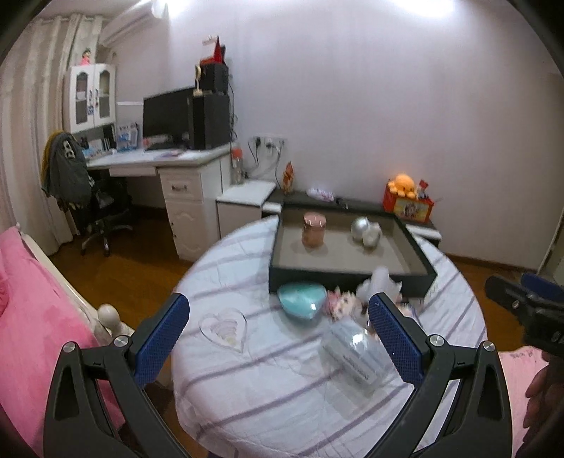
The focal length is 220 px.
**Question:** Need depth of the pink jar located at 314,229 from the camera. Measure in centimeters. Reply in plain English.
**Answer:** The pink jar located at 314,229 has a depth from the camera of 41.5cm.

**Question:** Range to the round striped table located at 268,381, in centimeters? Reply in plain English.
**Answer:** Measured from the camera, the round striped table located at 268,381 is 20.3cm away.

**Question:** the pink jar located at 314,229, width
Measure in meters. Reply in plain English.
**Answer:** The pink jar located at 314,229 measures 0.043m across.

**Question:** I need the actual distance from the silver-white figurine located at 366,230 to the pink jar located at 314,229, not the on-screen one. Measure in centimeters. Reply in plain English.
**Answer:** Between the silver-white figurine located at 366,230 and the pink jar located at 314,229, the distance is 11.4cm.

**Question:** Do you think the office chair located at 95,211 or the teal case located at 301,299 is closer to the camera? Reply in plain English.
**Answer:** Looking at the office chair located at 95,211 and the teal case located at 301,299, what sits nearer the lens is the teal case.

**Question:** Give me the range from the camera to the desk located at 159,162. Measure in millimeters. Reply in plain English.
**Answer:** Along the camera's viewing axis, the desk located at 159,162 is 1091mm out.

